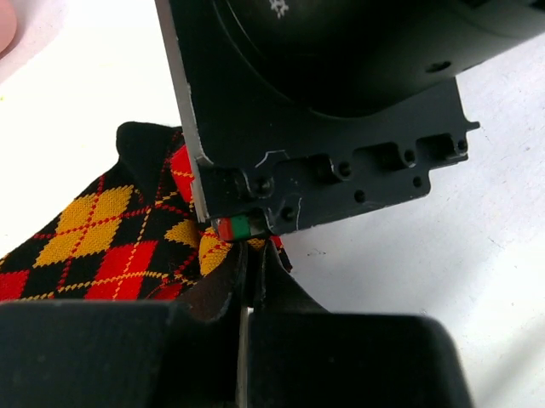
What distance separates the spot at 295,218 from the camera? Reply in plain English. Answer: It's about 78 mm away.
As seen in the photo, which lies farther from the camera: the spot at 501,320 or the spot at 111,102? Reply in plain English. Answer: Looks like the spot at 111,102.
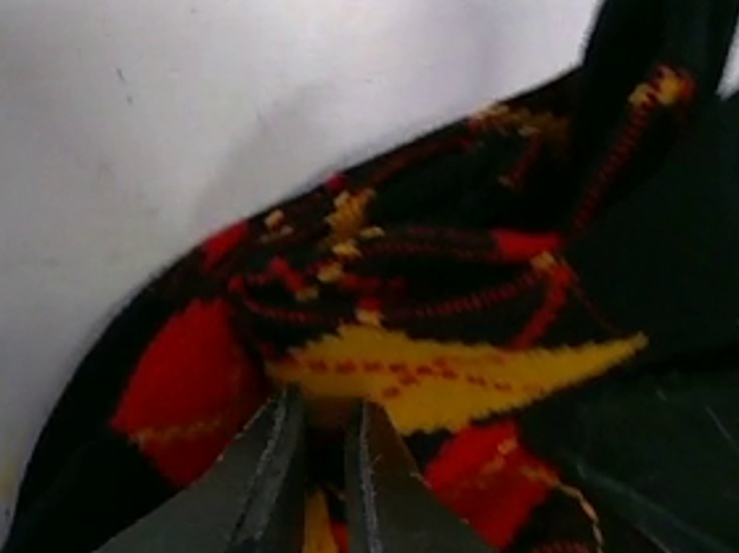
What distance separates the spot at 131,546 from the camera? Reply in plain English. Answer: It's about 90 mm away.
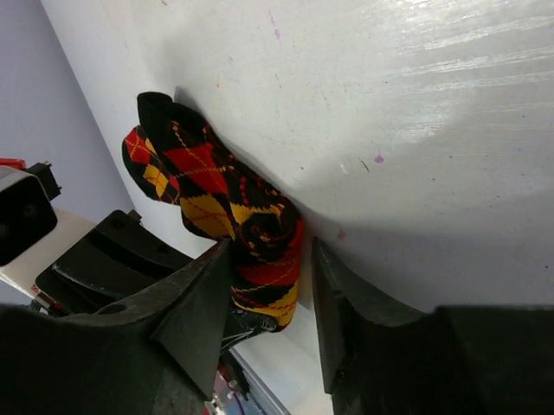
What distance separates the spot at 243,130 from the camera? Reply in plain English. Answer: It's about 162 mm away.
